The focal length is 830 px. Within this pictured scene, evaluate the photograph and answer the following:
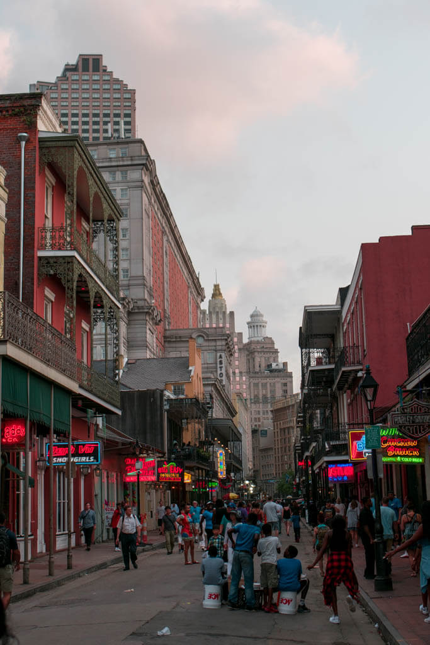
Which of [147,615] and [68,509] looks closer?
[147,615]

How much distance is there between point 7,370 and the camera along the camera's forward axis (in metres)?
16.7

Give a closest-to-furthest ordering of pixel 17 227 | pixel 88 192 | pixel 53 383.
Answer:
pixel 53 383, pixel 17 227, pixel 88 192

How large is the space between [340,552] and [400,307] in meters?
22.1

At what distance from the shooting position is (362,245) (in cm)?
3319

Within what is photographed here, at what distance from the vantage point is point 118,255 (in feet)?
101

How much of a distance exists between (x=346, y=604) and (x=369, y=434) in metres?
3.16

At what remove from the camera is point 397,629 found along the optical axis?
33.3 feet

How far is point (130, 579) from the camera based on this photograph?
18109 millimetres

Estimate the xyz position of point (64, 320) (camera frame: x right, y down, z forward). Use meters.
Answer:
(-4.73, -0.05, 26.20)

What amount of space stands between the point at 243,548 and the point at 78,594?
15.1 ft

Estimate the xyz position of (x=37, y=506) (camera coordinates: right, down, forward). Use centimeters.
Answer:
(-506, 523, 2372)

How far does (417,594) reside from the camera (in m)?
13.7

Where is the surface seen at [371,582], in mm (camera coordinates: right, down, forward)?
(3006, 4980, 15969)

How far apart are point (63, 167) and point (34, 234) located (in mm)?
2223

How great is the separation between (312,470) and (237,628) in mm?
43531

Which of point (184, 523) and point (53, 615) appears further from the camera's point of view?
point (184, 523)

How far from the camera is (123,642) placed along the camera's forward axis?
9.96 metres

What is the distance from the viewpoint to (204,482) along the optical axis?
66875mm

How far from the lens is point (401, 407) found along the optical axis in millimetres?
17375

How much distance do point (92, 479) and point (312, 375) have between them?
17.5 m

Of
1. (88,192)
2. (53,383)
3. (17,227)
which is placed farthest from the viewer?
(88,192)
